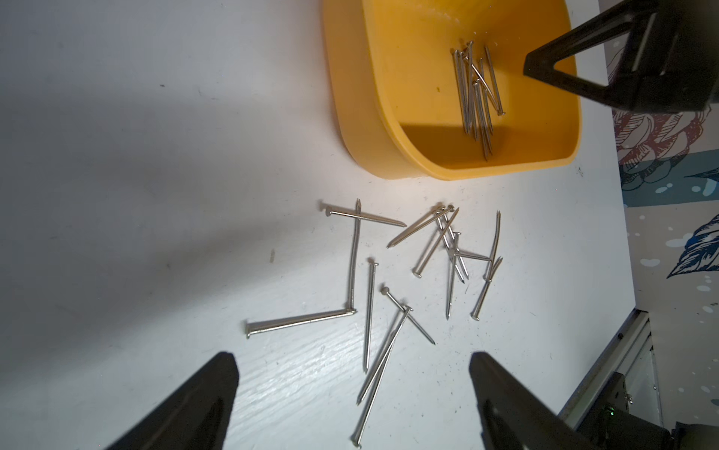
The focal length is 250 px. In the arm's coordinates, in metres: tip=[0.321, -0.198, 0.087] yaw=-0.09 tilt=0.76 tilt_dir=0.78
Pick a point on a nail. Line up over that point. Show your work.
Nail: at (258, 327)
Spot straight below the gripper: (293, 315)
Offset right in the picture ~ -0.021 m
Offset up in the picture ~ -0.004 m
Picture right, in the arm's axes = (cos(yaw), sin(yaw)) = (cos(-0.09), sin(-0.09)) = (0.996, -0.090)
Picture up, in the arm's axes = (-sin(yaw), cos(yaw)) = (0.090, 0.996)
Move = offset right * picture right + offset up * picture up = -0.021 * (0.996, -0.090) + (-0.004) * (0.090, 0.996) = (-0.021, -0.002) m
New position = tip + move = (0.321, -0.198) + (-0.021, -0.002) = (0.300, -0.200) m
Distance to move = sqrt((-0.021)**2 + (-0.002)**2) = 0.021 m
Lined up already (within 0.02 m)? 0.021 >= 0.02, so no
